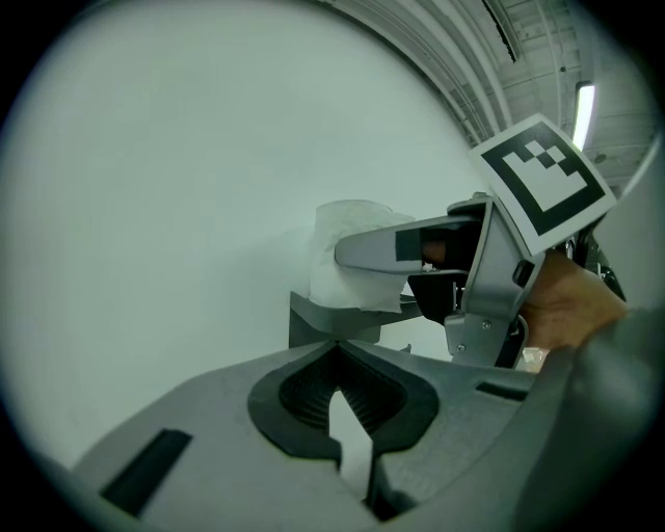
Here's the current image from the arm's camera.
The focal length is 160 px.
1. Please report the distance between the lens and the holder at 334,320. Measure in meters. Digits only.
0.120
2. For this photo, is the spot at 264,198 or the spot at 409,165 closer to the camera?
spot at 264,198
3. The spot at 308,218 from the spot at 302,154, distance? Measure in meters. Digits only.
0.100
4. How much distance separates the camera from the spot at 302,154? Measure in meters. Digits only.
0.199
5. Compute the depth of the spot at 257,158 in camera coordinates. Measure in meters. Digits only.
0.167
